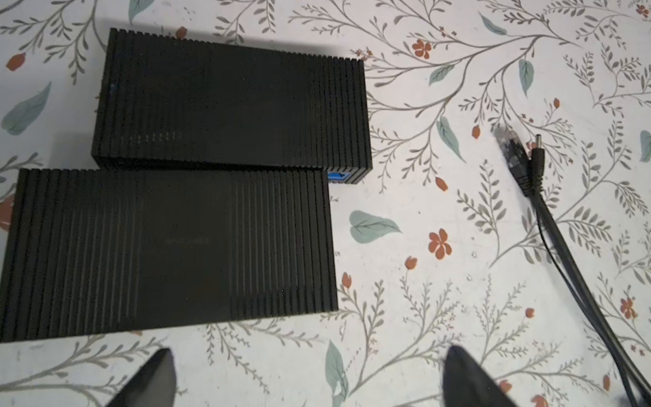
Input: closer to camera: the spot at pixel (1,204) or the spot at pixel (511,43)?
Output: The spot at pixel (1,204)
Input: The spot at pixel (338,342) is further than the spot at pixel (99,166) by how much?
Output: ~32 mm
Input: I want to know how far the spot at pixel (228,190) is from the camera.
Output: ~179 mm
